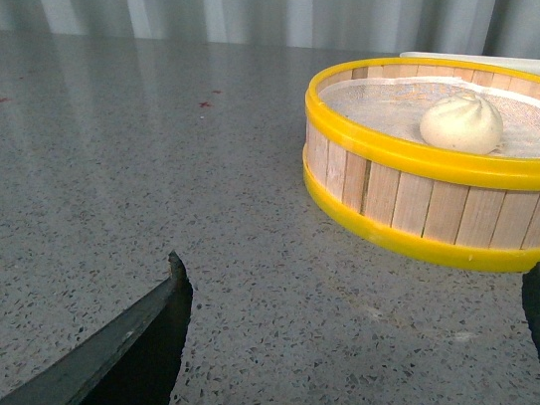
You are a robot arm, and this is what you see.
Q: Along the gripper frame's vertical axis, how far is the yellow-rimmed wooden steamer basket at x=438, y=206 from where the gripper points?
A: Move the gripper 37 millimeters down.
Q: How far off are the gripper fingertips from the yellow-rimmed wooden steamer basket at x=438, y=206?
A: 121 millimeters, roughly.
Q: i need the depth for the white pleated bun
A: Estimated at 271 millimeters.
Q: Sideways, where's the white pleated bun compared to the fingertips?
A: Best guess: 90 millimeters to the right.
